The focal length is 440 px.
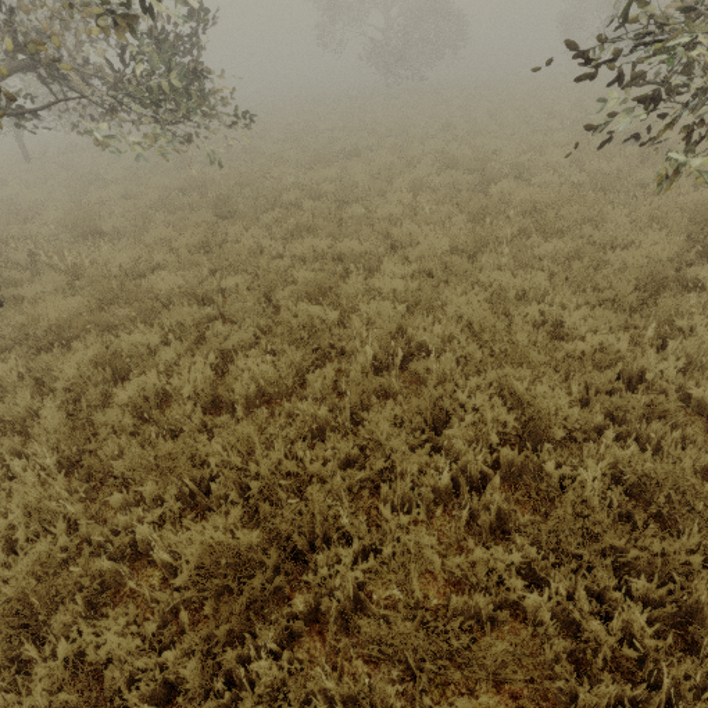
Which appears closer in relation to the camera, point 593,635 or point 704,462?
point 593,635

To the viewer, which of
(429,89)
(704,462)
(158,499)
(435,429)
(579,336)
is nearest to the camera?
(704,462)

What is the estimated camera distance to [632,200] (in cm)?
850

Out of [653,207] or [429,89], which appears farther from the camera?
[429,89]

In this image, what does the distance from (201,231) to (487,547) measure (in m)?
7.89

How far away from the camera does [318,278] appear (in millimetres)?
6250

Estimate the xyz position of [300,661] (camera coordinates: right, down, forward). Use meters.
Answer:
(-0.35, 2.01, 2.88)

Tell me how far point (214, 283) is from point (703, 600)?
6881mm

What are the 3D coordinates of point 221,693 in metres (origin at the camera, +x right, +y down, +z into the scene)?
(-0.80, 2.05, 2.67)

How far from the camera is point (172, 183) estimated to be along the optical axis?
44.4 ft

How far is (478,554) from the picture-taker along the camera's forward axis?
2874 mm

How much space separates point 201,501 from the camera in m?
3.83

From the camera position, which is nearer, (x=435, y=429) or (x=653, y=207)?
(x=435, y=429)

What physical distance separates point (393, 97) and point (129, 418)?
29169 mm

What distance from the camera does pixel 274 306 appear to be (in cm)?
703

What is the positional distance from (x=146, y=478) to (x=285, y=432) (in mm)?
1247

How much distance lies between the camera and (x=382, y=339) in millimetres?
5593

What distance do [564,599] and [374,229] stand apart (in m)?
7.44

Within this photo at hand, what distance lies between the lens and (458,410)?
402 cm

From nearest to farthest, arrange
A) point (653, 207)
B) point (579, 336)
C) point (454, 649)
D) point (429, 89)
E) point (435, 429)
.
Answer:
point (454, 649) < point (435, 429) < point (579, 336) < point (653, 207) < point (429, 89)

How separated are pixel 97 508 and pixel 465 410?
11.4 ft

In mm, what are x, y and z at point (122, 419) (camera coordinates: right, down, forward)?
(-2280, 657, 4453)
